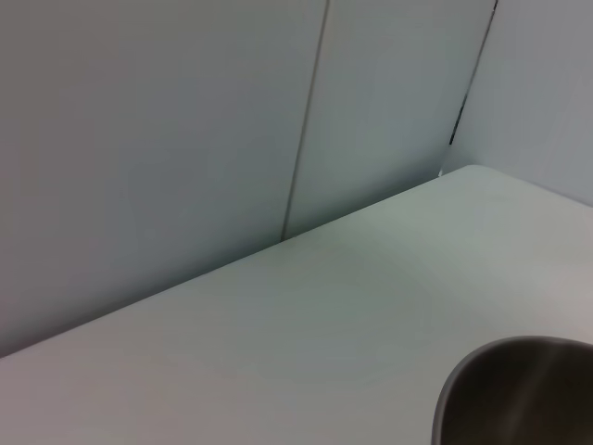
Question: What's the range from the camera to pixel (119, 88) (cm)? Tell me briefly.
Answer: Looking through the camera, pixel (119, 88) is about 32.4 centimetres away.

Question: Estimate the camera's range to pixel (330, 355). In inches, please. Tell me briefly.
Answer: Seen from the camera, pixel (330, 355) lies at a depth of 15.3 inches.

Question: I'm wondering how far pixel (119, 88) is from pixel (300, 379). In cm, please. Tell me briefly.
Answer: The segment joining pixel (300, 379) and pixel (119, 88) has a length of 20.9 centimetres.

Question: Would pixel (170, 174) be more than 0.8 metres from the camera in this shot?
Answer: No

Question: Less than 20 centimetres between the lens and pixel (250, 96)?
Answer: No

